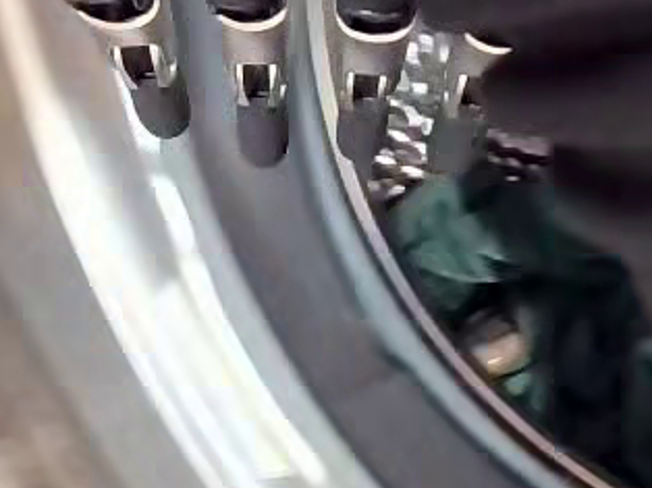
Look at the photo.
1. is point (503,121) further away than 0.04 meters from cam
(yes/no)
yes
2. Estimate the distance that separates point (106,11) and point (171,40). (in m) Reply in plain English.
approx 0.020 meters
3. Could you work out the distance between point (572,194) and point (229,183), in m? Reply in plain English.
0.159 meters or so.
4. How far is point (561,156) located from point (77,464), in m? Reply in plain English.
About 0.420 meters apart.
